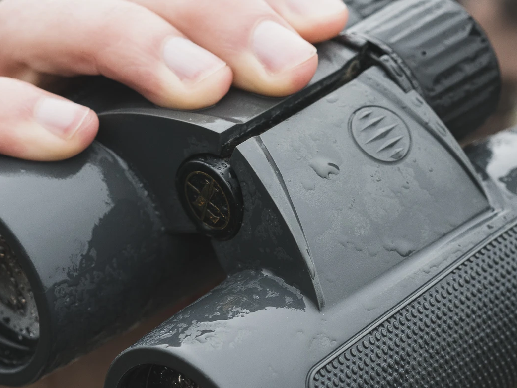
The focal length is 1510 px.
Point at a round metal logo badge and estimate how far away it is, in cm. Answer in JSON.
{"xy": [211, 195], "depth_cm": 32.5}
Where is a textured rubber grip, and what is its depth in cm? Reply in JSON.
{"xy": [457, 344], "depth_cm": 31.2}
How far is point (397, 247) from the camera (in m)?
0.315
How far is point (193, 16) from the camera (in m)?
0.345
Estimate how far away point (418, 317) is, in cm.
30.8
